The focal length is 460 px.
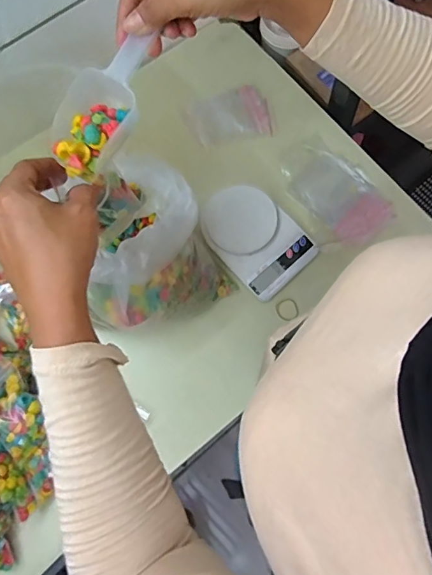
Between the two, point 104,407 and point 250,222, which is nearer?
point 104,407

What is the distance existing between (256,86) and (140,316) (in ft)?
1.57

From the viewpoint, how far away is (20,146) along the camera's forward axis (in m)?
0.70

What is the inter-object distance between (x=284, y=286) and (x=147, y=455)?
41.5 centimetres

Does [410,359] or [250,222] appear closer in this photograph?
[410,359]

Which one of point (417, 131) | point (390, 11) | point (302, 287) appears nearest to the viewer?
point (390, 11)

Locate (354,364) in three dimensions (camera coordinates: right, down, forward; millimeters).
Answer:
(85, 46, 278)

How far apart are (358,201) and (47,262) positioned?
549mm

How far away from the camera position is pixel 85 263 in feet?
1.10

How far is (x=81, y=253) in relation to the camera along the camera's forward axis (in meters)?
0.33

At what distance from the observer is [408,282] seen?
0.946 ft

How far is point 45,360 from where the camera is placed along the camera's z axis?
0.32 metres

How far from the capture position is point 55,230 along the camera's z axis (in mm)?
329

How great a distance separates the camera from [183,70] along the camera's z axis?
0.78 metres

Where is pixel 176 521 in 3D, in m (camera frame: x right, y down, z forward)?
(-0.028, 0.172, 0.367)

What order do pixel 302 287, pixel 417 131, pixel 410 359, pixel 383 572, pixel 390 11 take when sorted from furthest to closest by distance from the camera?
pixel 302 287, pixel 417 131, pixel 390 11, pixel 410 359, pixel 383 572

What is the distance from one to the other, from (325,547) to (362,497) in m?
0.03

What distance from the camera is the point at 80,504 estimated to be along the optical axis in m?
0.34

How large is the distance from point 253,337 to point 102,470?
0.41 m

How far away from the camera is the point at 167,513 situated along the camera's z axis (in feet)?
1.18

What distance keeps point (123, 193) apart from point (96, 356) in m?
0.17

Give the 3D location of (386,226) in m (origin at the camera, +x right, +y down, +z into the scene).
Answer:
(0.276, -0.101, 0.711)

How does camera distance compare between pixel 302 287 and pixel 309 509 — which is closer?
pixel 309 509
